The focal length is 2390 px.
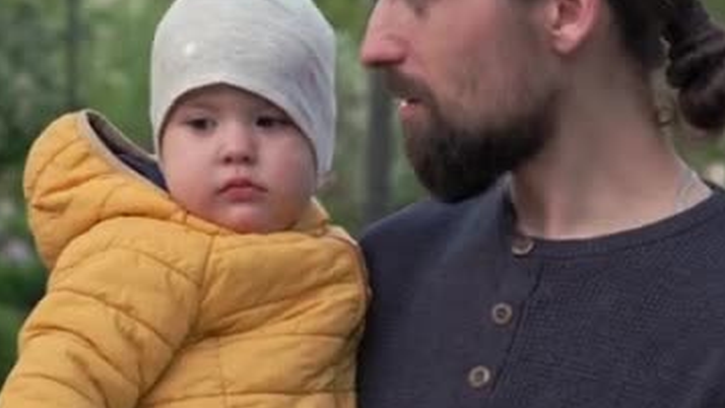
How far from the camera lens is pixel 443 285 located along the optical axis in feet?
8.99

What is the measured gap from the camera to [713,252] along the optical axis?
2480 mm

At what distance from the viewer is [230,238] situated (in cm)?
275

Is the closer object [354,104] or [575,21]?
[575,21]

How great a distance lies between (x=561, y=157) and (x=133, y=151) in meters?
0.58

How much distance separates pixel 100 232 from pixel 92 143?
17 centimetres

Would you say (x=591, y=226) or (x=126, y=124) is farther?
(x=126, y=124)

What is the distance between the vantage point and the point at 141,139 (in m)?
25.2

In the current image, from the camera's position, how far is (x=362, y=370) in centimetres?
278

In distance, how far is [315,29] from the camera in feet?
9.50

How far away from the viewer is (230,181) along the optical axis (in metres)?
2.75

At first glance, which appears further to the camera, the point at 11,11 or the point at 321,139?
the point at 11,11

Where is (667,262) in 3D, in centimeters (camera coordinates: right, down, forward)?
(32, 6, 249)

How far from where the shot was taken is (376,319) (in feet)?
9.23

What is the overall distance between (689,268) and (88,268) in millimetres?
682

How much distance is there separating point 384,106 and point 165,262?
10768 millimetres

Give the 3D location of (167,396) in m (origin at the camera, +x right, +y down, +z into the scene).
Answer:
(-0.22, 0.22, 2.69)

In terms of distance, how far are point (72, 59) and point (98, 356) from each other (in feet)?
81.7

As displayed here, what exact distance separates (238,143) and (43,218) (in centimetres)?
26

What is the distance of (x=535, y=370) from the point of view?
253 centimetres

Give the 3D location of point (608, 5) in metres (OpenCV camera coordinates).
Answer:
(0.26, -0.21, 2.56)
